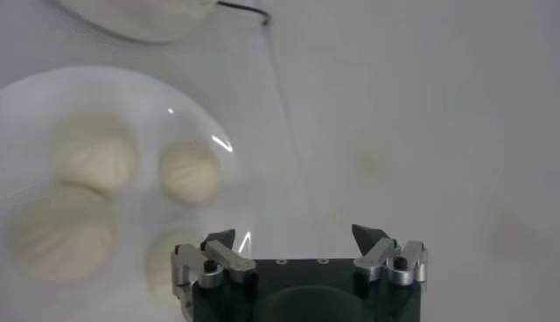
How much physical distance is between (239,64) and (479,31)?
0.389m

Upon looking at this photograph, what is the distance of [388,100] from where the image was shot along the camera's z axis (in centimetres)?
49.7

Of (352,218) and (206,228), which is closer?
(206,228)

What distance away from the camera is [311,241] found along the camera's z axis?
559 millimetres

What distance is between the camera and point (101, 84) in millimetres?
307

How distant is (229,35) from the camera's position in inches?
21.13

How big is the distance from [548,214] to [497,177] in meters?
0.072

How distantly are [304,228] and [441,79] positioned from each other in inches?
13.59

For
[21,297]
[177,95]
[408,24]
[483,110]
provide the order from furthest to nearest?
[408,24]
[483,110]
[177,95]
[21,297]

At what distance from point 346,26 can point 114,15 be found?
38.7cm

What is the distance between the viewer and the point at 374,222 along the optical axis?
0.511 metres

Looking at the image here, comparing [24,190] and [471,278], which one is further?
[471,278]

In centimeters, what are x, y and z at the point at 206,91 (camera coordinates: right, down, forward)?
(-11.8, -11.7, 45.2)

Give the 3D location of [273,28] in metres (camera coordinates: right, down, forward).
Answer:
(-0.020, -0.309, 0.644)

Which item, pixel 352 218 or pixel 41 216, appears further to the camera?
pixel 352 218

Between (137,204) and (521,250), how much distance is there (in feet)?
1.643

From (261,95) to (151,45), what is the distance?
0.719 feet

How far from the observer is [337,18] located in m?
0.551

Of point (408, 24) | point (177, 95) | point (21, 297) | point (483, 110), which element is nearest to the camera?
point (21, 297)

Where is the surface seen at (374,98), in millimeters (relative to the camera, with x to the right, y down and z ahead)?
(164, -120, 510)

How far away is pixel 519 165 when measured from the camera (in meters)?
0.392

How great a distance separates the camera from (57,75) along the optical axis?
0.273 metres

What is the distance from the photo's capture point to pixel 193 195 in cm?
37.9
